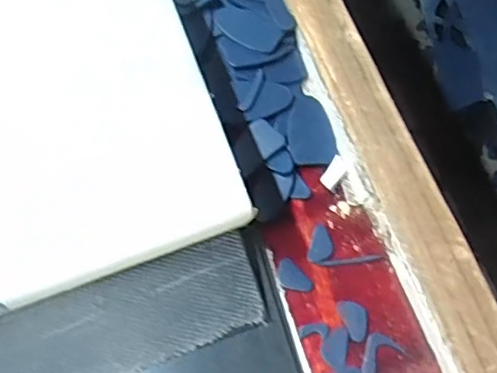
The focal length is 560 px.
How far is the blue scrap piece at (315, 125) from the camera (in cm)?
33.8
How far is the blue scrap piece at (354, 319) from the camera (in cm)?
29.6
